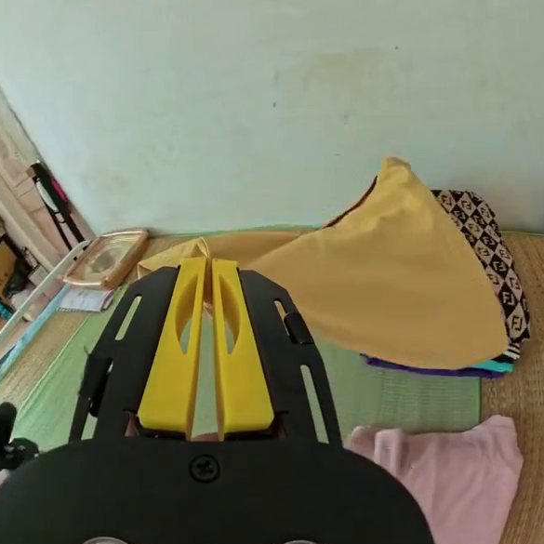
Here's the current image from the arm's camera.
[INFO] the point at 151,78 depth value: 60.4 cm.
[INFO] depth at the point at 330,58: 51.6 cm.
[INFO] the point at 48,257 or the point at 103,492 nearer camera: The point at 103,492.
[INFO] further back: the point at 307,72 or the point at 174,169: The point at 174,169.
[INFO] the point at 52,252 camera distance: 180.0 cm.
